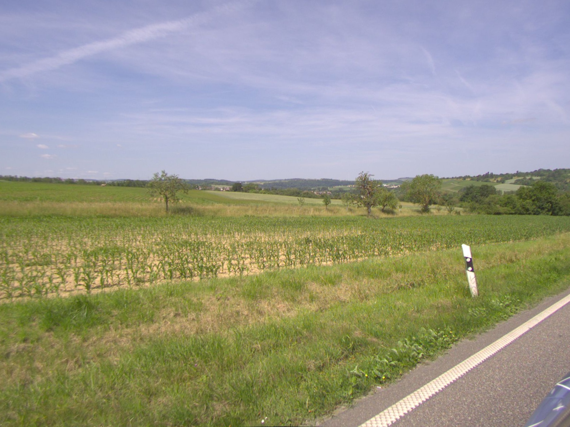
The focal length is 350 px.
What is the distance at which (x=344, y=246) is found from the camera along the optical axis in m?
14.4

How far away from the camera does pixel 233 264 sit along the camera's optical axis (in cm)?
1104

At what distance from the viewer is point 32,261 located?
985cm

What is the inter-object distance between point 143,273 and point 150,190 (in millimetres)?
30423

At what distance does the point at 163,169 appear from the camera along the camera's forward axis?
3812 cm

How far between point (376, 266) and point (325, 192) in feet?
187

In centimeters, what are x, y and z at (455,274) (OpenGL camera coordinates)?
(430, -147, -897)

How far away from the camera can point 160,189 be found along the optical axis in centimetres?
3832

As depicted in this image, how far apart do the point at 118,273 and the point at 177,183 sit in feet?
98.9

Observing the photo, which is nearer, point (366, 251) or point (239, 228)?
point (366, 251)

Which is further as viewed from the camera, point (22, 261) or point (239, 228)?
point (239, 228)

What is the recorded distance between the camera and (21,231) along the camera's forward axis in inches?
607

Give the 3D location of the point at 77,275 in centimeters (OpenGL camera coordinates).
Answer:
(-444, -127, -755)

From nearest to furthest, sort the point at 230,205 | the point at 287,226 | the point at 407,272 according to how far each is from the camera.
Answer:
the point at 407,272 → the point at 287,226 → the point at 230,205

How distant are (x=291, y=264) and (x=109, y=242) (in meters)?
7.69

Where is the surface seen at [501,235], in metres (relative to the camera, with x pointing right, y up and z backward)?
(16.13, -1.53, -26.46)

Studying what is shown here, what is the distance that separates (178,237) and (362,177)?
1494 inches

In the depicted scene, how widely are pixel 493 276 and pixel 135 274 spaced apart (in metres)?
8.48

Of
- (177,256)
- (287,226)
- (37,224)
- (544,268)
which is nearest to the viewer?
(544,268)

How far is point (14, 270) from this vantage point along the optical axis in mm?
8122

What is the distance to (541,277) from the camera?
7.38 metres

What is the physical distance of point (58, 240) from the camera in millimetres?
14148

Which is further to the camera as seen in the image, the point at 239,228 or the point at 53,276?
the point at 239,228
